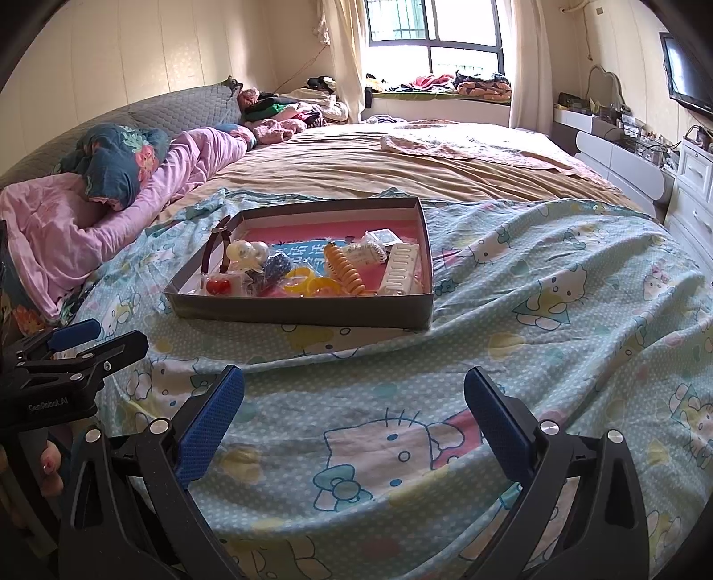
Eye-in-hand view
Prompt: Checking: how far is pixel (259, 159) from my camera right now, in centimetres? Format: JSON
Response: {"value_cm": 106.3}

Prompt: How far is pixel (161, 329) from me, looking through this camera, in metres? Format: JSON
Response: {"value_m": 0.272}

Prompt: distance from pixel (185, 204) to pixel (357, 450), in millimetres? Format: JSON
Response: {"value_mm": 886}

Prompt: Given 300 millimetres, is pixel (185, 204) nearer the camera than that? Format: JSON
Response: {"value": false}

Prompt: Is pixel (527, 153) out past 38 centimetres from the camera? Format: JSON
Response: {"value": true}

